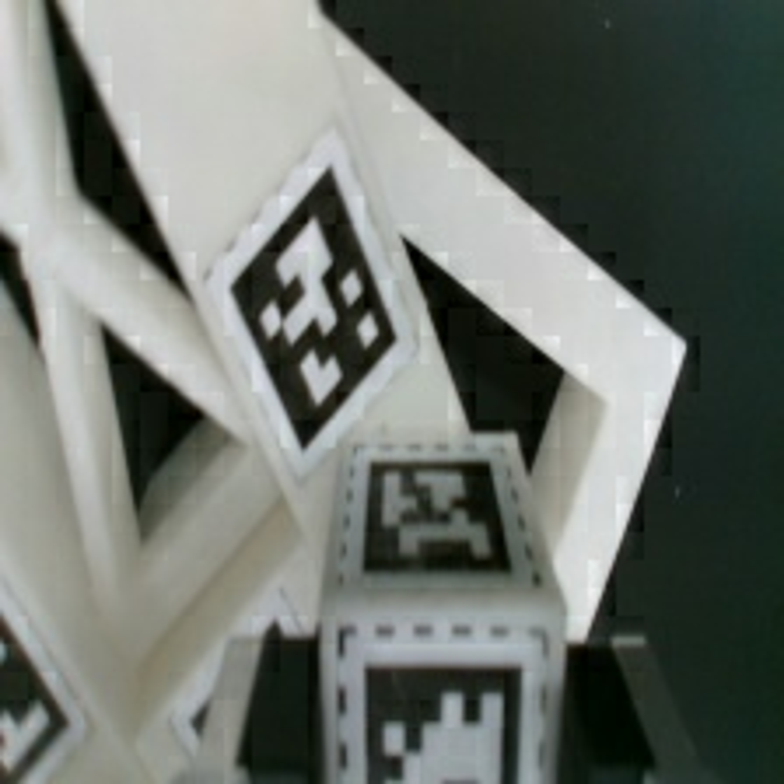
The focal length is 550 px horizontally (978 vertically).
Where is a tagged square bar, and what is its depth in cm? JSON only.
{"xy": [435, 589], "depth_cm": 6.8}
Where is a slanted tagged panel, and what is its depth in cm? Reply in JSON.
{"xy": [323, 309], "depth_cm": 9.8}
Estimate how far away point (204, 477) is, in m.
0.117
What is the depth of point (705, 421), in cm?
22.3
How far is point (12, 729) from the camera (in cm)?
10.5
